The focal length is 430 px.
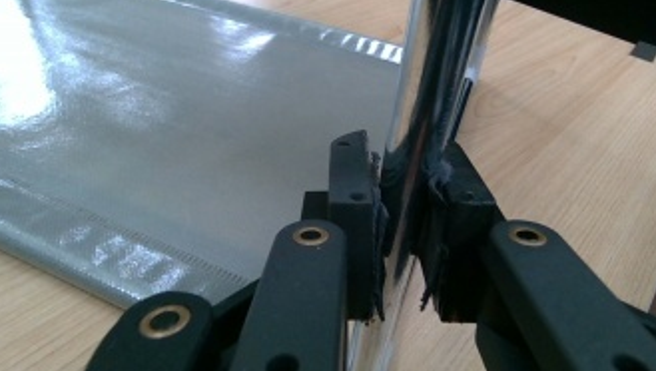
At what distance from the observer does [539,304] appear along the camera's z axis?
5.8cm

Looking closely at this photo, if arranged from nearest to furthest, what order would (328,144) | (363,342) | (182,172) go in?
(363,342) → (182,172) → (328,144)

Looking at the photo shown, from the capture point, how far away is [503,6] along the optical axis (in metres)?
0.473

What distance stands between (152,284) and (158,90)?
0.145 meters

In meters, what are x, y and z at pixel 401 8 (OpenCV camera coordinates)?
(0.075, -0.180, 0.429)

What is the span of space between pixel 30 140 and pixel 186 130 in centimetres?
7.5

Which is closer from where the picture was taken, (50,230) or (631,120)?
(50,230)

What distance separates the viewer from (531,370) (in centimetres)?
6.5

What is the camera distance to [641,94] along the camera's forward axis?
0.338 metres

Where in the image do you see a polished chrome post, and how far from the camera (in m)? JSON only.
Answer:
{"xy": [435, 74], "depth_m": 0.072}

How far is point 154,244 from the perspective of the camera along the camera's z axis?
18.4 cm

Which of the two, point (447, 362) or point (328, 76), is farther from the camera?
point (328, 76)

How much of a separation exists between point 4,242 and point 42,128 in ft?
0.259

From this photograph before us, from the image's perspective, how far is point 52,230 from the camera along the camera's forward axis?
18.4 centimetres

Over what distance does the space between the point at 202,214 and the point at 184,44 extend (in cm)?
17.5

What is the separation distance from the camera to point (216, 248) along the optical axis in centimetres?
18.5

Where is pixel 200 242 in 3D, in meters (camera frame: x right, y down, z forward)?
(-0.054, 0.024, 0.187)

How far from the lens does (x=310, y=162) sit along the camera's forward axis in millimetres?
232
